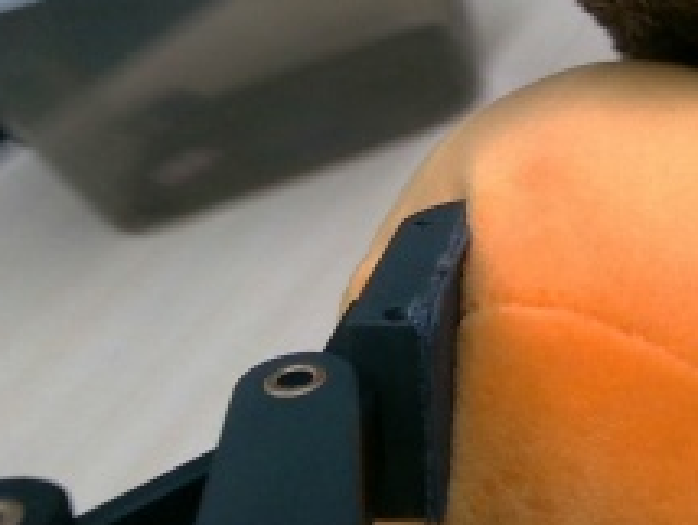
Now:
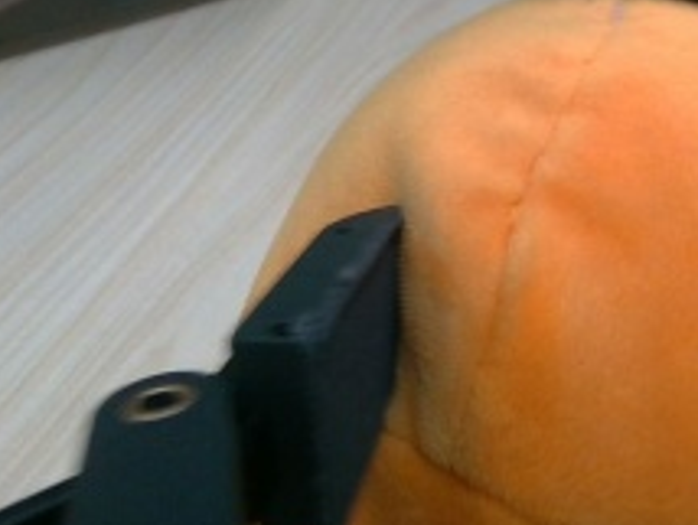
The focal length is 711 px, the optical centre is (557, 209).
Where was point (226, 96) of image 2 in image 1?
[362, 247]
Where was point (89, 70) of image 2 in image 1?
[251, 225]
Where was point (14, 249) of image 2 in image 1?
[191, 390]
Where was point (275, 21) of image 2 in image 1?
[403, 175]
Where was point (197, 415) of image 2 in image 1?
on the gripper
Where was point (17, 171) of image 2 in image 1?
[195, 319]
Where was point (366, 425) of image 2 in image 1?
on the gripper
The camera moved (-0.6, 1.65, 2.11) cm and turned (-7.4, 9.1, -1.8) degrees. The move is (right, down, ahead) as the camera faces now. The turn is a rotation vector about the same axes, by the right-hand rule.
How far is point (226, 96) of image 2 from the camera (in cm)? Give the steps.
In image 1: (362, 247)
Lens distortion: small
Without the rotation = (362, 247) rotated by (7.4, -9.1, 1.8) degrees = (234, 146)
Shift in y = 146 - 96 = 50 px
Pixels from centre = 146 - 209 = -63 px
Depth = (focal length · move down - pixels from centre · move ahead) / shift = (711 · 1.65 - (-63) · 2.11) / 50 = (1173.15 - (-132.93)) / 50 = 1306.08 / 50 = 26.1 cm
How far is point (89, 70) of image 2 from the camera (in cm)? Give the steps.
In image 1: (251, 225)
Lens distortion: small
Without the rotation = (251, 225) rotated by (7.4, -9.1, 1.8) degrees = (104, 118)
Shift in y = 118 - 70 = 48 px
Pixels from centre = 118 - 209 = -91 px
Depth = (focal length · move down - pixels from centre · move ahead) / shift = (711 · 1.65 - (-91) · 2.11) / 48 = (1173.15 - (-192.01)) / 48 = 1365.16 / 48 = 28.4 cm
